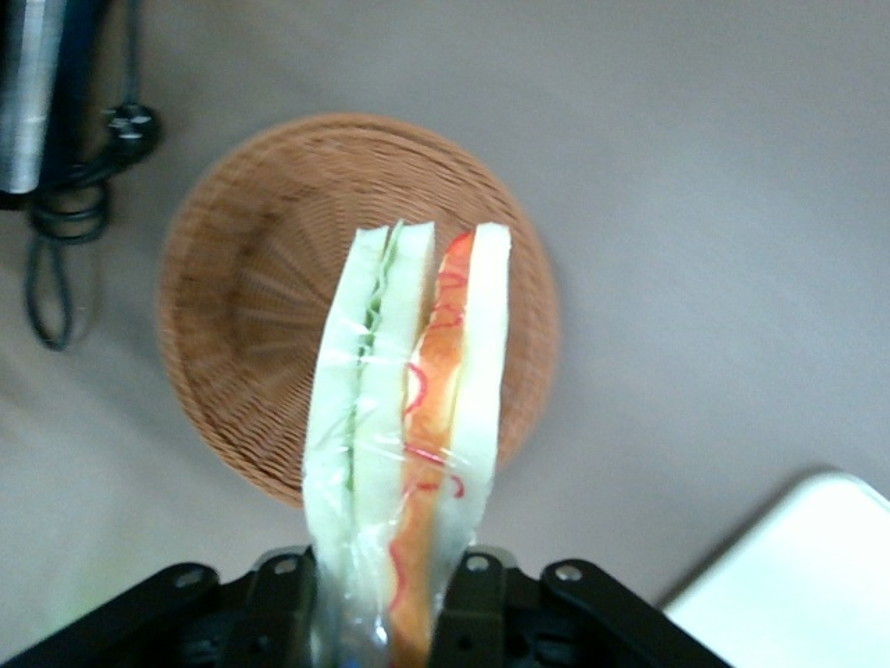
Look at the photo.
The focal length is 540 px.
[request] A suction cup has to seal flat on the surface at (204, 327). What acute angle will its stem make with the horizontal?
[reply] Approx. 31°
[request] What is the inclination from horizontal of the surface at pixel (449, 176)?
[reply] Approx. 50°
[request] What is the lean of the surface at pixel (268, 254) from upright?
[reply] Approx. 83°
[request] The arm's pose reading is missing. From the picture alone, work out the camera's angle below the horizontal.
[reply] Approx. 77°
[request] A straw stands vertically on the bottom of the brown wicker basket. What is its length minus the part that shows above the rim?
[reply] Approx. 1.9 in
